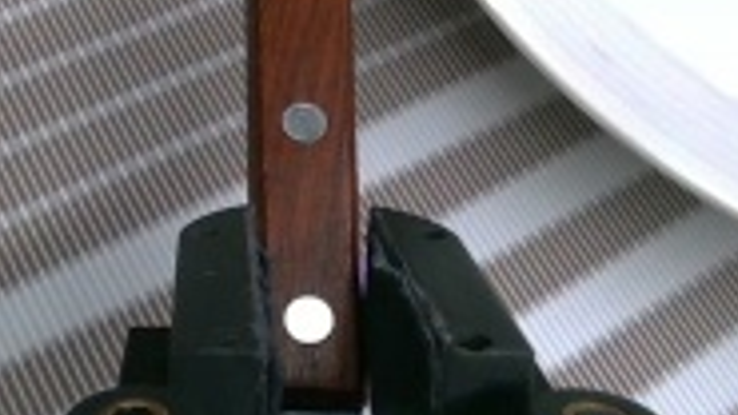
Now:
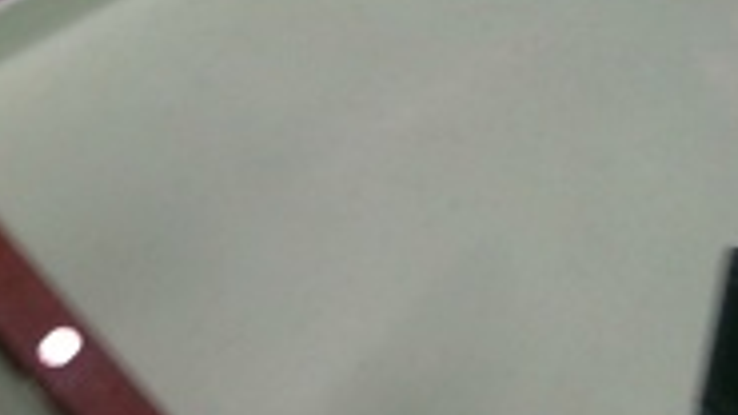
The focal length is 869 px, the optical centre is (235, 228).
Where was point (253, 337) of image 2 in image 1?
out of view
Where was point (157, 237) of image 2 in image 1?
out of view
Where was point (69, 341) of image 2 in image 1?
out of view
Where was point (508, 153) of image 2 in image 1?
out of view
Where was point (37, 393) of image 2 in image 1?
out of view
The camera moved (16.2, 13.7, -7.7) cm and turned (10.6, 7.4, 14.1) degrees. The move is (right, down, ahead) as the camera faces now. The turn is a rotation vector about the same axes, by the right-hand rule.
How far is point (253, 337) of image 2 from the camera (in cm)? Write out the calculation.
Match in image 1: out of view, so can't triangulate
Depth ≈ 16.7 cm
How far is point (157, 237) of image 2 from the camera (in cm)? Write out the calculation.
Match in image 1: out of view, so can't triangulate
Depth ≈ 17.7 cm
